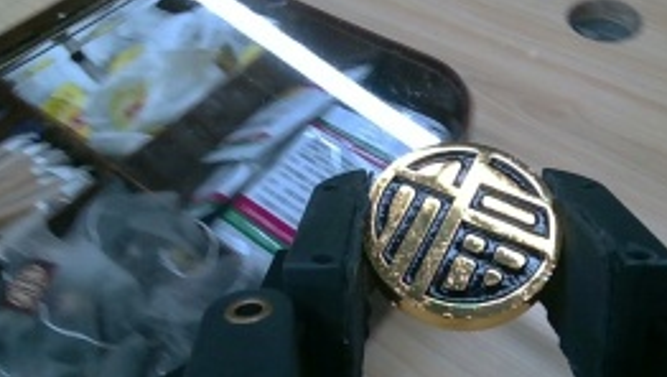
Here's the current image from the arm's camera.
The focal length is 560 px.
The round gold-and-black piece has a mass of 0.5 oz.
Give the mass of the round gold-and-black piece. 0.5 oz
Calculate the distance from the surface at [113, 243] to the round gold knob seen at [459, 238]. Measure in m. 0.178 meters
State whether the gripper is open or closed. Partly open, with its jaws around an object
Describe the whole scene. A black gripper is in front of a round gold-and-black piece with a raised, character-like design. Behind it, on a light wood surface, is a dark-edged container with a shiny, clear-looking top, with packets and other small items showing. There is also a round hole in the wood surface near the top right.
